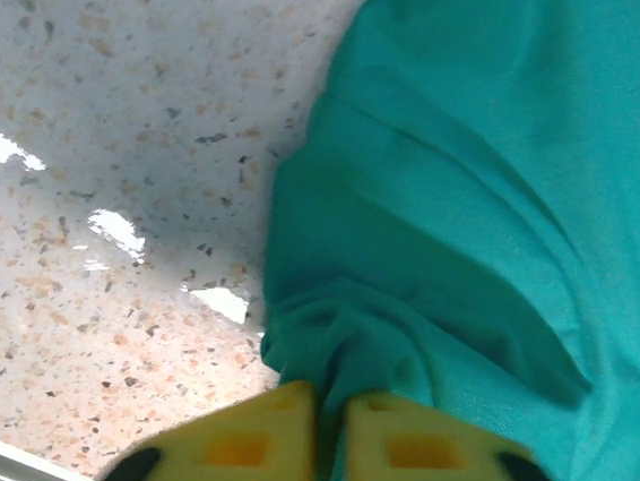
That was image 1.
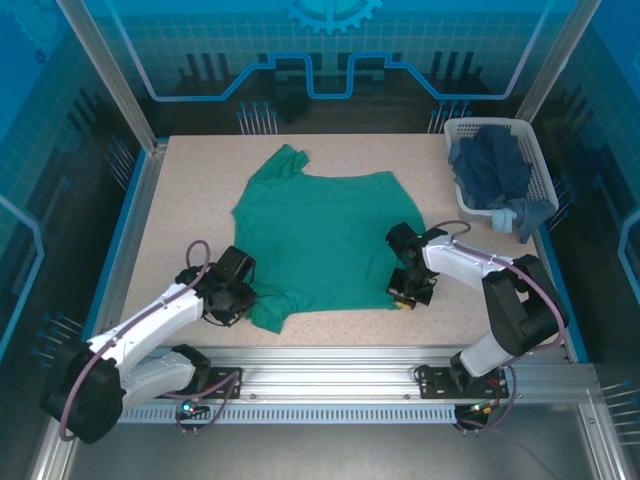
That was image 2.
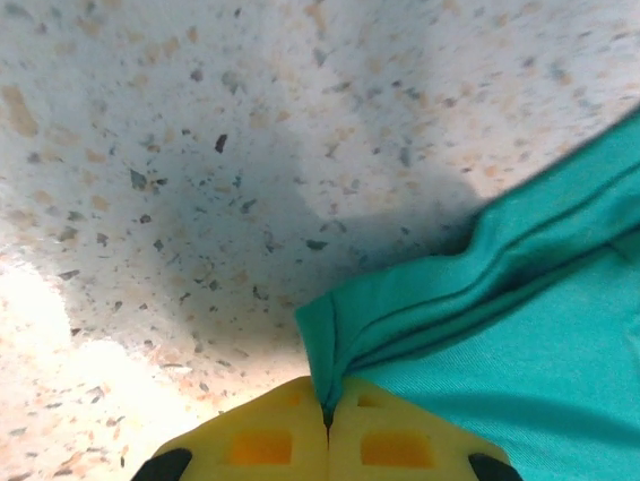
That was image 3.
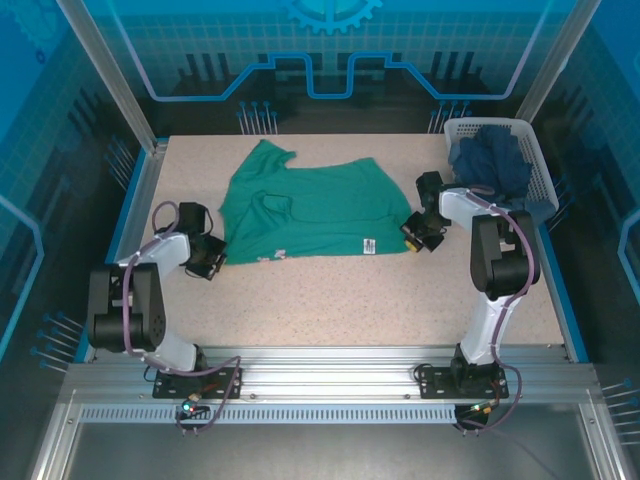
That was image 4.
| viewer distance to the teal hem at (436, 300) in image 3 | 4 inches. |
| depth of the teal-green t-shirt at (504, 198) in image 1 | 5 inches. |
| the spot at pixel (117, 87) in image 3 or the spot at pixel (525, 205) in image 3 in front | The spot at pixel (117, 87) in image 3. |
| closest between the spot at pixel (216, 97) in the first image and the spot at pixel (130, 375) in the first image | The spot at pixel (216, 97) in the first image. |
